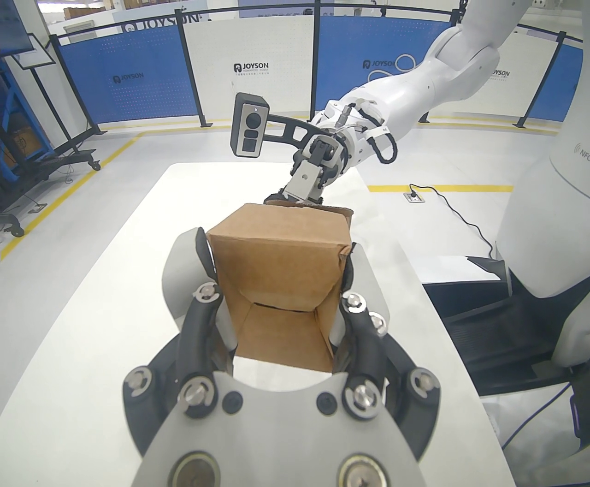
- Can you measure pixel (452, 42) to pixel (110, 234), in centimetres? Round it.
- 179 centimetres
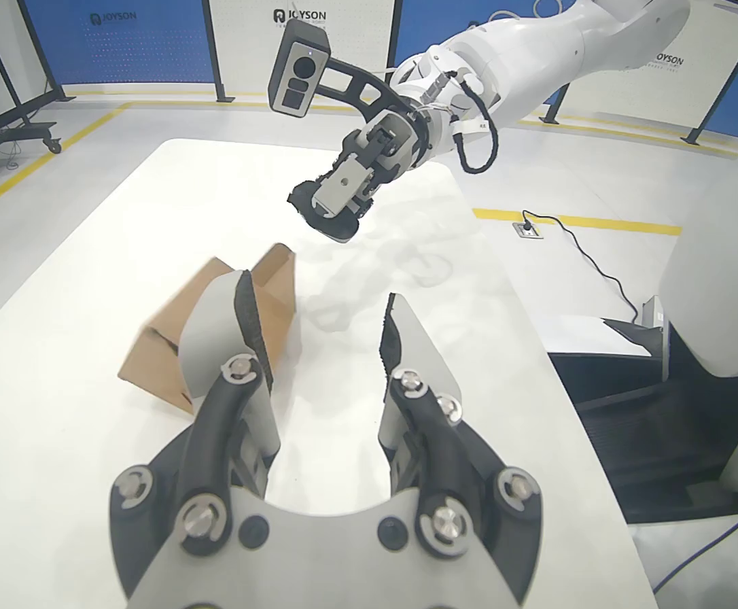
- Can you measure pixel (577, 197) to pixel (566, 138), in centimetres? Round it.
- 110 centimetres
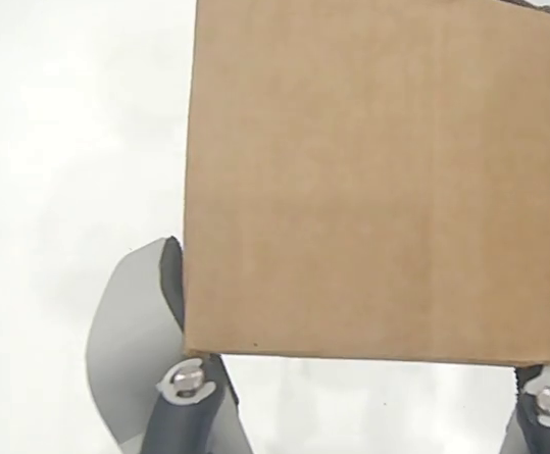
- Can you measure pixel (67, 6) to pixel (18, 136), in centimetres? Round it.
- 22 centimetres
